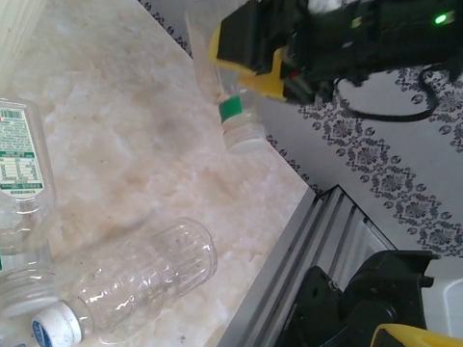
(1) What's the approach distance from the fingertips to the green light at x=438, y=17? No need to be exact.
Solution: 20 cm
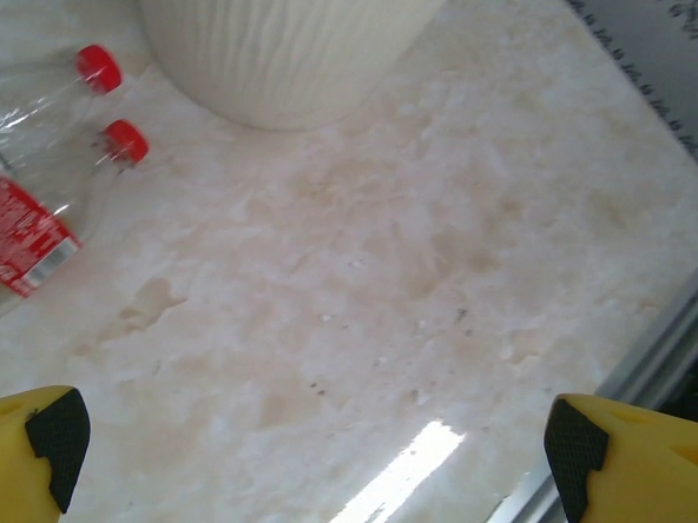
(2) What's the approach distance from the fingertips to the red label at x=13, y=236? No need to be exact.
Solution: 16 cm
